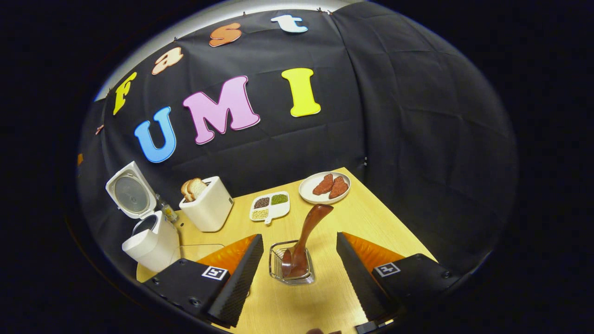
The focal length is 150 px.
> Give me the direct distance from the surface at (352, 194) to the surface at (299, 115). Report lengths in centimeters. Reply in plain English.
The distance is about 48.3 centimetres.
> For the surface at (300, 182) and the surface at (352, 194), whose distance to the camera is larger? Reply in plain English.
The surface at (300, 182), by depth.
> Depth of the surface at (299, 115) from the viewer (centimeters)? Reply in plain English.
Estimated at 69.0 centimetres.
